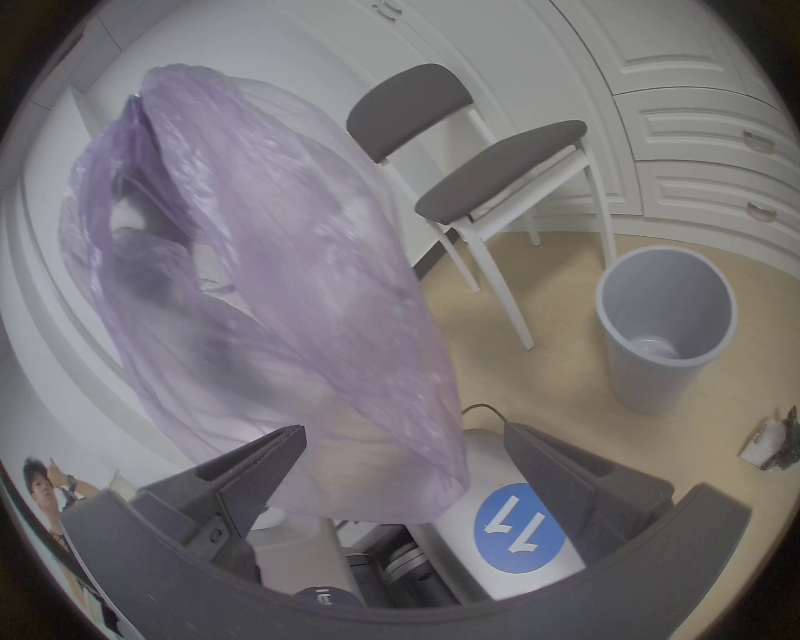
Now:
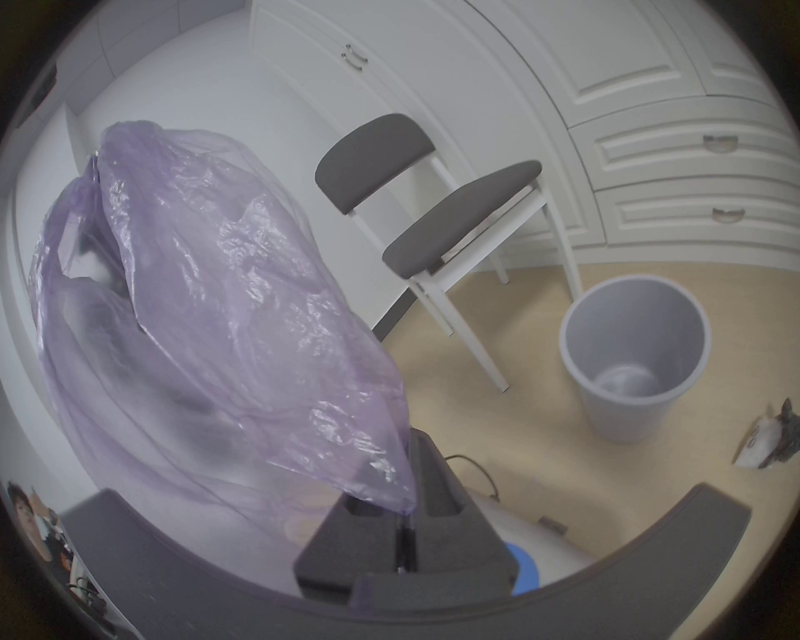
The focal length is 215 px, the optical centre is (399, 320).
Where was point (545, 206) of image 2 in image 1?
[587, 168]
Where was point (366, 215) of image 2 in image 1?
[399, 165]
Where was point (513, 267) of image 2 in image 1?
[546, 229]
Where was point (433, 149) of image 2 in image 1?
[471, 101]
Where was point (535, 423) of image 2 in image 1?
[558, 383]
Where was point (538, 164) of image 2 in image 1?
[583, 124]
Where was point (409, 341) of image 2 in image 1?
[435, 296]
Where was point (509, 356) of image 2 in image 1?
[537, 317]
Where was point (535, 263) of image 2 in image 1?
[569, 227]
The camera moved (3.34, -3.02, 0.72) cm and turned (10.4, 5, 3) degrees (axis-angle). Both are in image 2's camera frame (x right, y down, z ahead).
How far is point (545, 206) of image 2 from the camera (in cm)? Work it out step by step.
In image 1: (587, 168)
Lens distortion: too large to triangulate
Depth by eye ~ 38.6 cm
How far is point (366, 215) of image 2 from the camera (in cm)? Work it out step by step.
In image 1: (399, 165)
Lens distortion: too large to triangulate
Depth by eye ~ 110.2 cm
